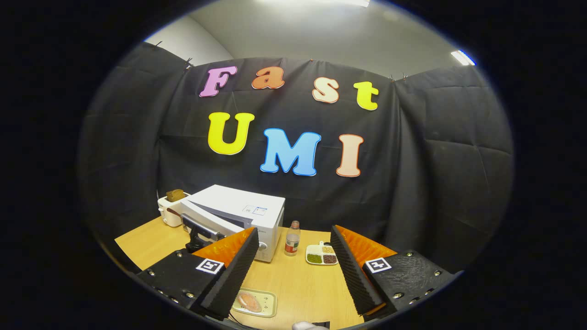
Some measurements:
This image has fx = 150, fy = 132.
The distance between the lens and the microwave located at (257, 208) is 560 mm.
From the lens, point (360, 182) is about 872 mm away.
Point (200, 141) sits 873 mm from the camera.
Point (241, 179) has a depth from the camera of 902 mm.
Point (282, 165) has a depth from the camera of 890 mm.
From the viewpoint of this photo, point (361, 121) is 852 mm away.
